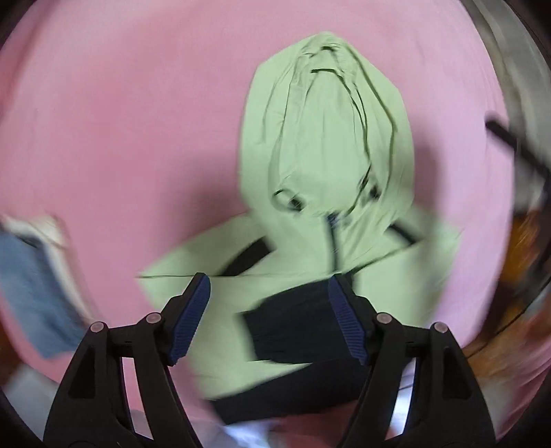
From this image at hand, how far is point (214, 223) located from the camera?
288 millimetres

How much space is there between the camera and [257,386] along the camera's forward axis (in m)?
0.371

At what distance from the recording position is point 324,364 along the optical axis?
0.377 meters

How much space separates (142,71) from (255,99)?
0.651 feet

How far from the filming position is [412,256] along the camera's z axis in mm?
346

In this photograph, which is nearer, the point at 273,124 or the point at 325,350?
the point at 273,124

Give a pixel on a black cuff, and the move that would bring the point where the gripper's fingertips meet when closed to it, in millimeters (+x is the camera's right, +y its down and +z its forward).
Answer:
[293,327], offset (33, 147, 208)

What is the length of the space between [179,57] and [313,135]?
0.245 meters

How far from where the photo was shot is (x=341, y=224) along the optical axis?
1.002 ft

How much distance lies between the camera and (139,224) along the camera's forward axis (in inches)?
10.76

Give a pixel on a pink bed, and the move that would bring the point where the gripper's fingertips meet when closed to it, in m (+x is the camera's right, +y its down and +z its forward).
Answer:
[121, 138], offset (-0.234, -0.166, 0.110)

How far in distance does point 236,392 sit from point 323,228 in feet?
1.374

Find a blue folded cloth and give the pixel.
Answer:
[31, 293]

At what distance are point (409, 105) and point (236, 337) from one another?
1.705 feet

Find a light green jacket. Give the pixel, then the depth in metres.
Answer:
(327, 145), 0.274 metres

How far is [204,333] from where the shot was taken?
0.320 metres

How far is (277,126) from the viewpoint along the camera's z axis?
0.867 ft

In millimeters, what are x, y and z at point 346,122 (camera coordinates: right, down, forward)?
(105, -147, 269)

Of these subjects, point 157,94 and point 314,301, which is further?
point 314,301

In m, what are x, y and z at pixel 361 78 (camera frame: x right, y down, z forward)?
(0.136, -0.228, 0.254)
